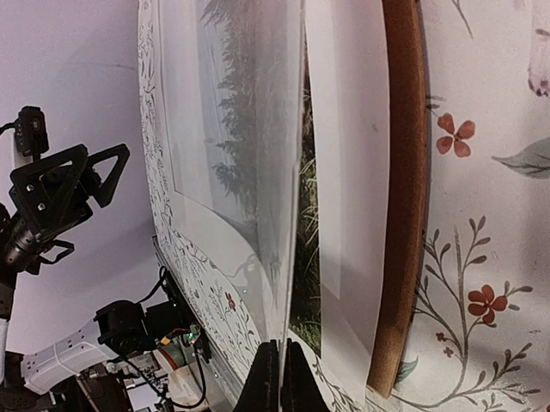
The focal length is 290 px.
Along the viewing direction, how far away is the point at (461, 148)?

0.067 meters.

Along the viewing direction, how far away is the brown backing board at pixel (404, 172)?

0.081 meters.

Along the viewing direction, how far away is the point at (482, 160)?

0.062 meters.

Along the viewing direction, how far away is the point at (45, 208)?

0.200 meters.

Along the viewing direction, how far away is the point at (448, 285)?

0.078 meters.

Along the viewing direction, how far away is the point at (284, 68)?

0.112 meters.

